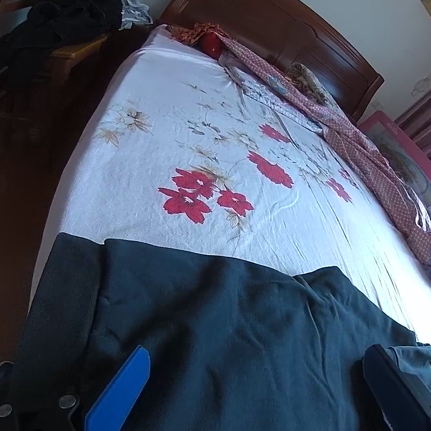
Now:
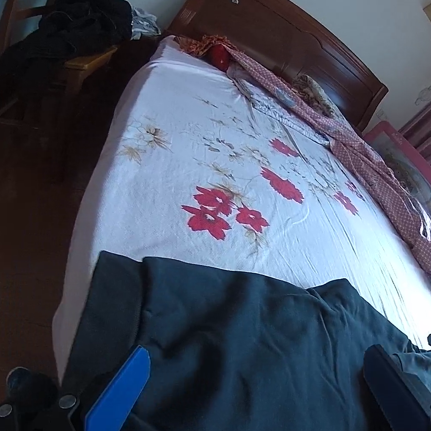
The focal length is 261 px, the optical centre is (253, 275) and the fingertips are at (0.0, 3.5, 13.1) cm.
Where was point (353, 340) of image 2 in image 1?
[344, 332]
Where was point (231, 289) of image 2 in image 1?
[205, 274]
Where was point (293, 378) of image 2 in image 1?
[274, 374]
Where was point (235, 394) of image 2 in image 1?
[203, 393]
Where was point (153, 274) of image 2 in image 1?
[113, 257]
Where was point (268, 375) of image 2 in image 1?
[245, 371]
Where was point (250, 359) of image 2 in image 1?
[224, 353]
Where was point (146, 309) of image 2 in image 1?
[104, 296]
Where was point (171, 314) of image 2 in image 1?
[132, 301]
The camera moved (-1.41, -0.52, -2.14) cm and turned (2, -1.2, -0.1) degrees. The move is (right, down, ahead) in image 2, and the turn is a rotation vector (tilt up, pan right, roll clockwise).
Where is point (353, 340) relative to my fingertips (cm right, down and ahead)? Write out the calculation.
Match in image 1: (344, 332)
Lens distortion: too large to triangulate
Estimated depth ≈ 29.0 cm
Right of the camera ≈ 11.9 cm
Down from the camera ≈ 7.8 cm
From the fingertips = (right, down, depth) − fingertips = (11.9, 7.8, 29.0) − (0.0, 3.5, 13.1) = (11.9, 4.3, 15.9) cm
Would closing now pinch that exact spot? no
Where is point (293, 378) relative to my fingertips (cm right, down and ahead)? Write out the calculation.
Match in image 1: (274, 374)
Lens distortion: too large to triangulate
Estimated depth ≈ 19.7 cm
Right of the camera ≈ 3.2 cm
Down from the camera ≈ 8.3 cm
From the fingertips = (right, down, depth) − fingertips = (3.2, 8.3, 19.7) − (0.0, 3.5, 13.1) = (3.2, 4.8, 6.6) cm
Would closing now pinch that exact spot? no
